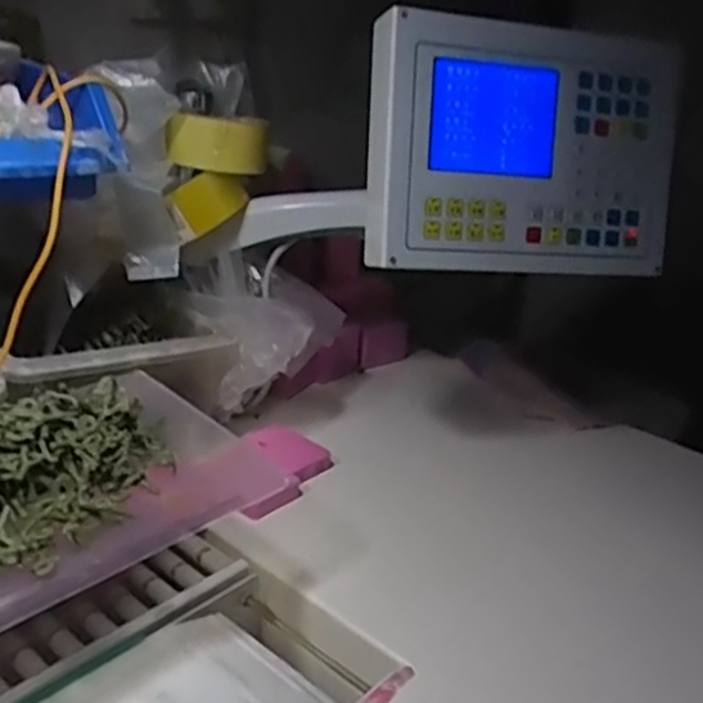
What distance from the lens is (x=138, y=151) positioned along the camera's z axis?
631 millimetres

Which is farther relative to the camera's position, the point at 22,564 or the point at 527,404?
the point at 527,404

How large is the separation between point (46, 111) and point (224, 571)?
342 millimetres

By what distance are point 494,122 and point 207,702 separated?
43.2 cm

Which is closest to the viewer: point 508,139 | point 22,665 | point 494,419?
point 22,665

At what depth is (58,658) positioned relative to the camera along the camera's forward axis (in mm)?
463

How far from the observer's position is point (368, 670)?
51.7 centimetres

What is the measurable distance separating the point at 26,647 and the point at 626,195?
0.524m

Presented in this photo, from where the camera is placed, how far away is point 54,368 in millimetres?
535

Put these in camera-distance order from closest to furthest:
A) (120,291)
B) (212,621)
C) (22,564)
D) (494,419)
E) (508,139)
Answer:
(22,564)
(212,621)
(508,139)
(120,291)
(494,419)

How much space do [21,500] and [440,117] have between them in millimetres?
372

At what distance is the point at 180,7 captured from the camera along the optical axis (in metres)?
0.979

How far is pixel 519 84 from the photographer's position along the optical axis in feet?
1.869

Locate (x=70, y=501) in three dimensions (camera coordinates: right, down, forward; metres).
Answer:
(-0.152, 0.081, 0.415)

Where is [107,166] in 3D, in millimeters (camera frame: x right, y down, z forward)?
(-169, -128, 534)

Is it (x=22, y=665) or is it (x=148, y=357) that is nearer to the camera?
(x=22, y=665)

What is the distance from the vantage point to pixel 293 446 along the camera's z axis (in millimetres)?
676

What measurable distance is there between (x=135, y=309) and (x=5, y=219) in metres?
0.129

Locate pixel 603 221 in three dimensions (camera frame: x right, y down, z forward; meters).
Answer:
(0.196, -0.101, 0.602)

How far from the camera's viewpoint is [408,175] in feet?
1.814

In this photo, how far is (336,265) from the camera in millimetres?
973

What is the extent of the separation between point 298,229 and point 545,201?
0.730 ft
